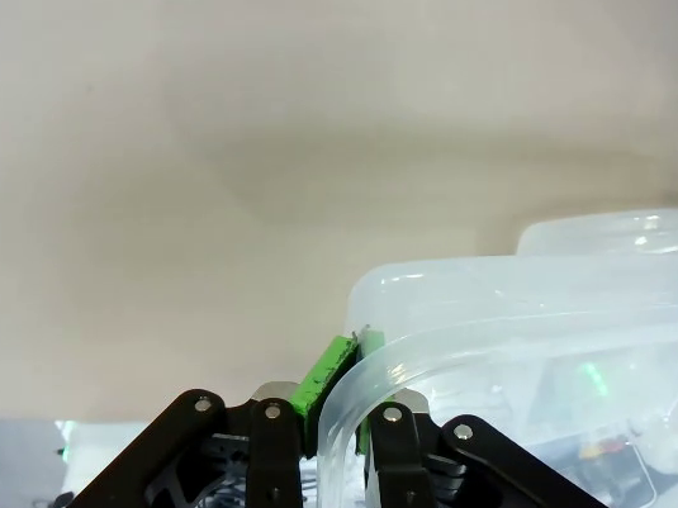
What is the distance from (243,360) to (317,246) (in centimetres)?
13.6

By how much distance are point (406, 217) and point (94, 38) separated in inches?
10.71

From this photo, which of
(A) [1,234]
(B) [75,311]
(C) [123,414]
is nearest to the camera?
(A) [1,234]

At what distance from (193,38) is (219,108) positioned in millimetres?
53

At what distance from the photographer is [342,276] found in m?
0.382

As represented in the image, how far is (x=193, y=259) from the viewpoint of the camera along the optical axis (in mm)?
356

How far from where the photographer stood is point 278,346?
0.411 meters

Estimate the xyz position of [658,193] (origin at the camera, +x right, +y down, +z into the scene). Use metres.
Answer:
(0.325, -0.061, 0.386)

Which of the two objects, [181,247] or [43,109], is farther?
[181,247]

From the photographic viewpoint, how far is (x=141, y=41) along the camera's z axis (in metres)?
0.271

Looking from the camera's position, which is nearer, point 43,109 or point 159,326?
point 43,109

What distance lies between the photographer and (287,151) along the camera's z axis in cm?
32.4

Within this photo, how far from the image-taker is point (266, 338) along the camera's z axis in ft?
1.329

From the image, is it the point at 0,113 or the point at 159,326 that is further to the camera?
the point at 159,326

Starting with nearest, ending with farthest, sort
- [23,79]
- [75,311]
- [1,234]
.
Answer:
[23,79] → [1,234] → [75,311]

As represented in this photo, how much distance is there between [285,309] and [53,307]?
21.5cm

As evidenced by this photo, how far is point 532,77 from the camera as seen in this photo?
1.042 feet

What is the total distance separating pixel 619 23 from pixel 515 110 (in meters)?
0.130

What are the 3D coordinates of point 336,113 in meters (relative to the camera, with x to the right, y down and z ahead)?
(-0.001, -0.100, 0.316)

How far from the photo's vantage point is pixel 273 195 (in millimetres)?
340

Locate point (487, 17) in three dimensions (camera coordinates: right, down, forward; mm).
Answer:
(109, -171, 292)

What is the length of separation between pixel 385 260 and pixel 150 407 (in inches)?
11.25

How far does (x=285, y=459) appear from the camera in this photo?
0.091 metres
